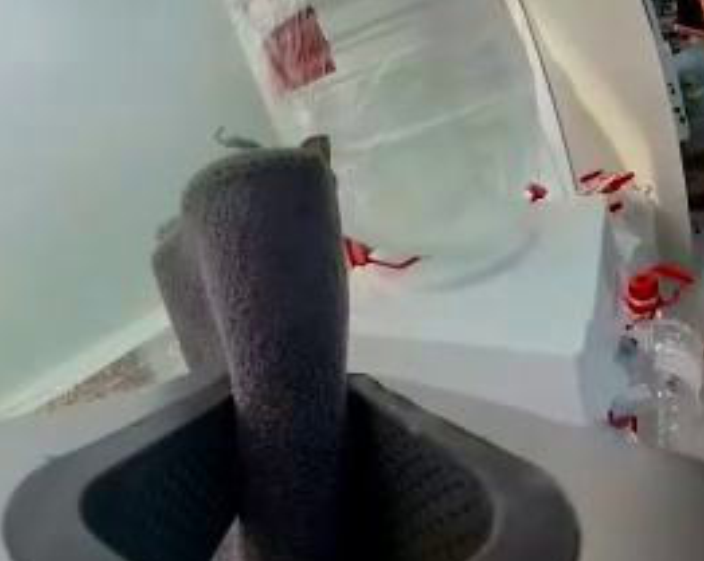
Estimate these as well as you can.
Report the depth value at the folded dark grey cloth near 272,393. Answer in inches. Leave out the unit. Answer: 3.7
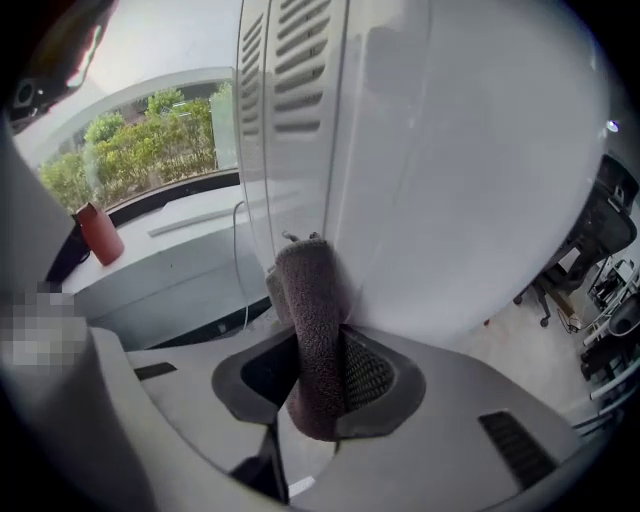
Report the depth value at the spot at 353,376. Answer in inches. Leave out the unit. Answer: 3.1
